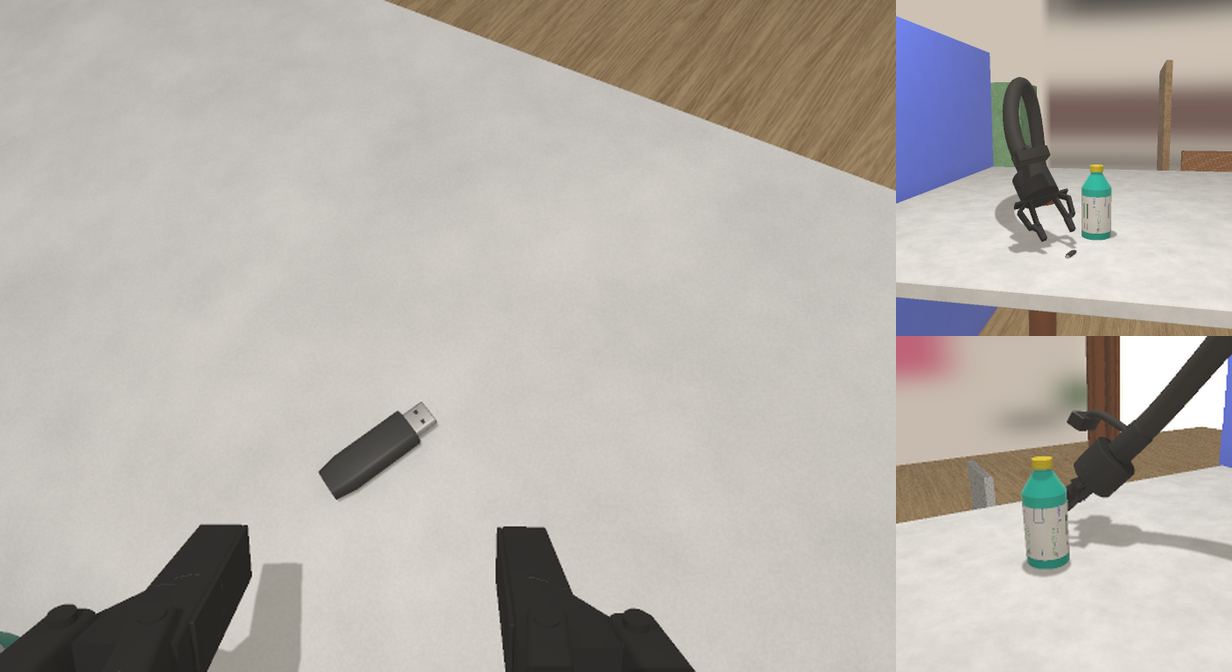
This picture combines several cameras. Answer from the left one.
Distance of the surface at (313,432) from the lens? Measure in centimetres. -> About 19.8 centimetres.
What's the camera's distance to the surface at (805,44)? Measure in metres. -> It's about 1.323 metres away.
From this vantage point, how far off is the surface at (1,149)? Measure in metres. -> Looks like 0.287 metres.
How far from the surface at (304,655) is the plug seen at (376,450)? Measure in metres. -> About 0.055 metres, straight-line.
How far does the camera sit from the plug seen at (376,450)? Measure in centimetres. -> Around 18.6 centimetres.
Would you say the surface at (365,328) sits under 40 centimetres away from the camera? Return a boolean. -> true
